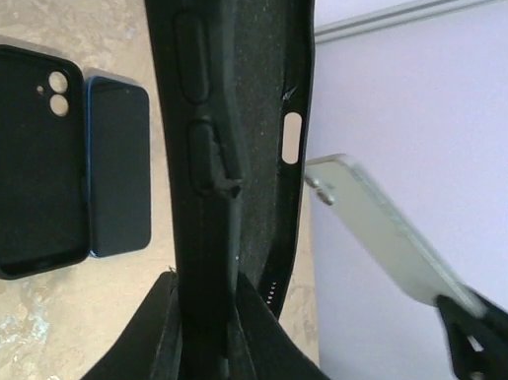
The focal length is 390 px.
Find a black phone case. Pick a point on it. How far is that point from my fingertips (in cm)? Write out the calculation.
Where the fingertips would meet: at (202, 292), depth ≈ 9.5 cm
Black phone case: at (33, 147), depth ≈ 26.5 cm
Forward = object depth − fingertip depth = 26.5 − 9.5 = 17.0 cm
Right of the fingertips ≈ -11.5 cm
Down from the fingertips ≈ -4.0 cm
Straight-line distance = √(forward² + right² + down²) = √(17.0² + (-11.5)² + (-4.0)²) = 20.9 cm
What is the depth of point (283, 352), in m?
0.057
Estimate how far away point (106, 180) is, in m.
0.313
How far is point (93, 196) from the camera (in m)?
0.301
